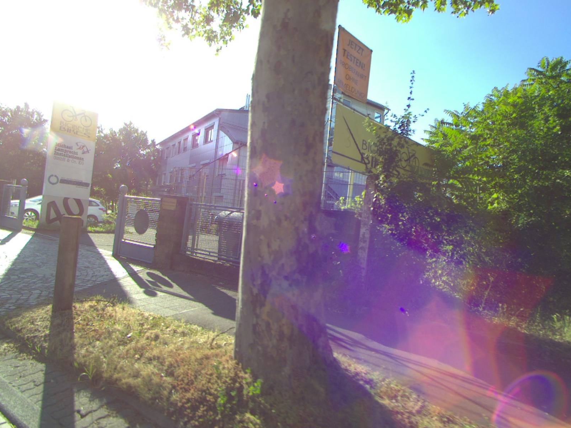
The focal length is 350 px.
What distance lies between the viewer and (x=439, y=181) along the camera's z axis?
7503 mm

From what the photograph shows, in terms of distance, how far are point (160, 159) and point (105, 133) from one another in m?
7.86

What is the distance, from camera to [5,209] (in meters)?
13.4

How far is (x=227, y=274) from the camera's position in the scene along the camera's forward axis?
269 inches

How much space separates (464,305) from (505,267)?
271 cm

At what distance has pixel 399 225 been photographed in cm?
526

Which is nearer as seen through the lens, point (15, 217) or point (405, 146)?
point (405, 146)

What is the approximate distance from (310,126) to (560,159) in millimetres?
8494

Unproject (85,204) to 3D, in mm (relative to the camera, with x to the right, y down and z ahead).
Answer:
(-8790, -396, 15752)

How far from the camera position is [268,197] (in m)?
2.42

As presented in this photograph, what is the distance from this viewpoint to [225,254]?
714 centimetres

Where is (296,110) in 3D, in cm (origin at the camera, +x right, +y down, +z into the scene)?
(8, -67, 236)

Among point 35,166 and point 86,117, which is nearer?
point 86,117

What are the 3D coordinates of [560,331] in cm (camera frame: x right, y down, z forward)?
(429, 177, 535)

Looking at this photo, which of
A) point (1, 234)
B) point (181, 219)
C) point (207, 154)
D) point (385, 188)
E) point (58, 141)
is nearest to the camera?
point (385, 188)

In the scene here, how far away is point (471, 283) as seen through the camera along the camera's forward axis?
795 centimetres

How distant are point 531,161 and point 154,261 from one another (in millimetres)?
9135

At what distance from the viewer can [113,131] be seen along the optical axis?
49.2 meters

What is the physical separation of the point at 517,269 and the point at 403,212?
5190mm

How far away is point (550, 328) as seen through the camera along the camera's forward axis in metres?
5.62

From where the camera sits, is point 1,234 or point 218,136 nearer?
point 1,234

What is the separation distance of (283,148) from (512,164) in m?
7.82

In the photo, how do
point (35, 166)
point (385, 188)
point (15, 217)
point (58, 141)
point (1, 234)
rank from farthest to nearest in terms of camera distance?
point (35, 166) > point (58, 141) > point (15, 217) > point (1, 234) > point (385, 188)
